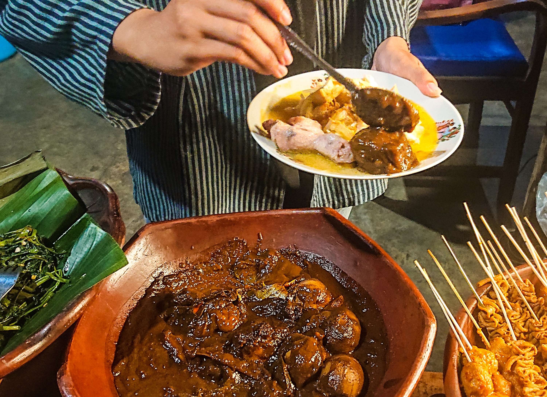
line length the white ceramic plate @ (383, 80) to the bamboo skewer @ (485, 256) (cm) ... 21.8
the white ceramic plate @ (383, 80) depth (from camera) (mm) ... 716
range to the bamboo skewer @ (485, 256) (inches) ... 25.8
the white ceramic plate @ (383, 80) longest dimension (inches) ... 8.8
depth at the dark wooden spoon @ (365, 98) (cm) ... 65.9
